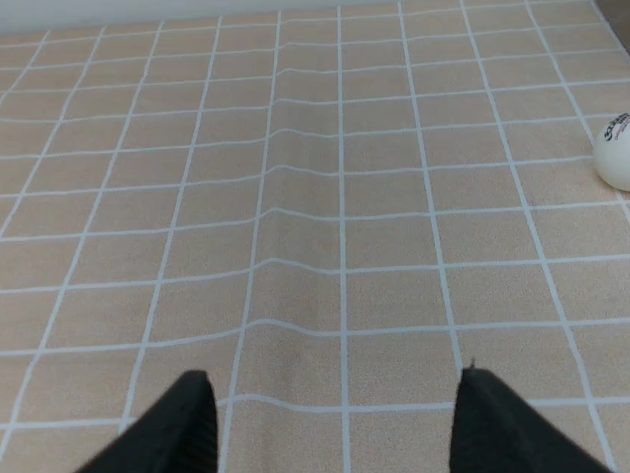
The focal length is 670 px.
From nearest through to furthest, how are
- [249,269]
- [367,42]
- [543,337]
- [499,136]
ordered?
[543,337], [249,269], [499,136], [367,42]

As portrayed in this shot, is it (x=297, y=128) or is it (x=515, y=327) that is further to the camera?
(x=297, y=128)

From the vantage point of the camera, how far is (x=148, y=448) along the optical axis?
0.286 ft

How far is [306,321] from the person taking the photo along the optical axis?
0.292 meters

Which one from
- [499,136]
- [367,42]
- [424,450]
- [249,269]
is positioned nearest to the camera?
[424,450]

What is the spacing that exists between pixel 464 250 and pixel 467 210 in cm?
3.0

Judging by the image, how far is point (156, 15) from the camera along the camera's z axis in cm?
53.7

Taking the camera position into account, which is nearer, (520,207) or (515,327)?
(515,327)

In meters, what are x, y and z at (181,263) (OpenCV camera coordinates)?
(-0.064, 0.013, 0.325)

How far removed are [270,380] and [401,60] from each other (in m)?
0.273

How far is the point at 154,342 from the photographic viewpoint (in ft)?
0.947

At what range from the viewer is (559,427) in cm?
24.9

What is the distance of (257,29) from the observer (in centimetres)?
51.0

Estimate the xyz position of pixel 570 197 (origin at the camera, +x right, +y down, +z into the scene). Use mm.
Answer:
(131, -20, 346)

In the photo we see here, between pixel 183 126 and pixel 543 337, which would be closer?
pixel 543 337

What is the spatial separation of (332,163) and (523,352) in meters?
0.157

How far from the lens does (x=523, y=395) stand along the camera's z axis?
0.260 m

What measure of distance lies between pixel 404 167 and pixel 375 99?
72 millimetres

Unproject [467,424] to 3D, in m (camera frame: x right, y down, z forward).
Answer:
(0.024, 0.030, 0.107)

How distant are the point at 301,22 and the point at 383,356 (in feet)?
1.050

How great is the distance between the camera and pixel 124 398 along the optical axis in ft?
0.879

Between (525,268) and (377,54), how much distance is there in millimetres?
220

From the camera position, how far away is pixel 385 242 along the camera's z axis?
0.329m
